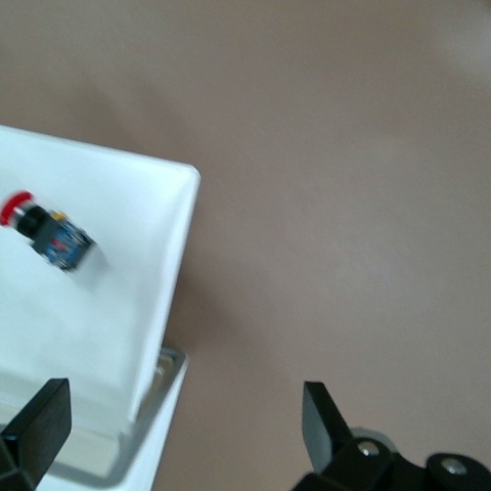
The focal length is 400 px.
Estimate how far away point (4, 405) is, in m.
0.307
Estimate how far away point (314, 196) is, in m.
0.486
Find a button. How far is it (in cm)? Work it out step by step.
Pixel: (45, 233)
Endpoints: (8, 200), (83, 259)
Apparent size = √((83 − 8)² + (259 − 200)²) = 95 px
True size ≈ 8.2 cm
Distance = focal length × true size ÷ apparent size = 400 × 8.2 ÷ 95 = 34.5 cm
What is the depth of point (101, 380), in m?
0.367
